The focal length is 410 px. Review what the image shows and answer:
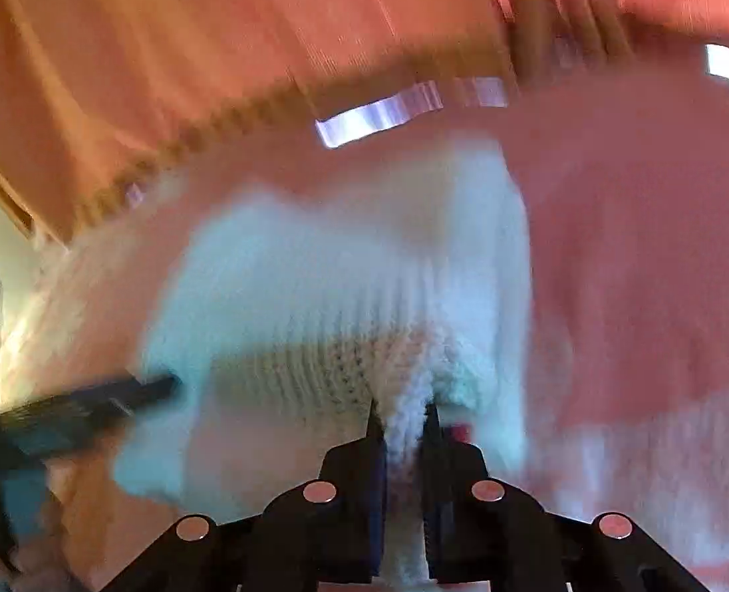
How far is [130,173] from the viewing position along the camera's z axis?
25.23 inches

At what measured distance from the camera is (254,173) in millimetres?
518

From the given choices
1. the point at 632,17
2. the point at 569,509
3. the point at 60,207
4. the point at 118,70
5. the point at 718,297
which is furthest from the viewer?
the point at 60,207

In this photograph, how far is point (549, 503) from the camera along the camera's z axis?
0.160 metres

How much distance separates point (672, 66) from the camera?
0.330 m

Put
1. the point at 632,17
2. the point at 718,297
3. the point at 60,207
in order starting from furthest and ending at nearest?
the point at 60,207
the point at 632,17
the point at 718,297

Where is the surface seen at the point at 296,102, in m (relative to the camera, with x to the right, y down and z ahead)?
(-0.104, -0.283, 0.553)

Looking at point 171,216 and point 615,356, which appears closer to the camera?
point 615,356

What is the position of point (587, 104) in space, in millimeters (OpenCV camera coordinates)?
(220, -197, 339)

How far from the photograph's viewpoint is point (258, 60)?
0.495 meters

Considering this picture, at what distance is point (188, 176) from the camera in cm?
62.8

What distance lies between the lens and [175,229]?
1.704 ft

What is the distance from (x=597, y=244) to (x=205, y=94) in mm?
569

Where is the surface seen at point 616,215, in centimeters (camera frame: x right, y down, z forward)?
(17.6, -5.9, 24.8)

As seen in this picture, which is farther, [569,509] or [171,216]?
[171,216]

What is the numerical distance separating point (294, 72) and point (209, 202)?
0.204m

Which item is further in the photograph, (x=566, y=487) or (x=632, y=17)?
(x=632, y=17)

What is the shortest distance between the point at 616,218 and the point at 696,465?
177 millimetres

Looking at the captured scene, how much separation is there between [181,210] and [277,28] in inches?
11.44

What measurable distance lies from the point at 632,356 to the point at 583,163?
17.9 centimetres

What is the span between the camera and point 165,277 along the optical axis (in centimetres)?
45.1

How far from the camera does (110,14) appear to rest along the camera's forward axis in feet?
1.362

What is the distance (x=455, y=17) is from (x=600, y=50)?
18.4 centimetres
